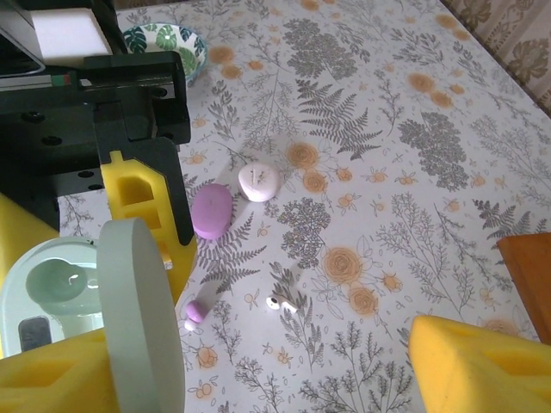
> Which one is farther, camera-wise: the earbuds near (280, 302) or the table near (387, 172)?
The table
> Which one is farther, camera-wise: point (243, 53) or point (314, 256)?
Point (243, 53)
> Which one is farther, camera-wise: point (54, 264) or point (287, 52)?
Point (287, 52)
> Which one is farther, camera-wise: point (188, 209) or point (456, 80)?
Point (456, 80)
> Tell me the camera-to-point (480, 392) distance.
0.063 m
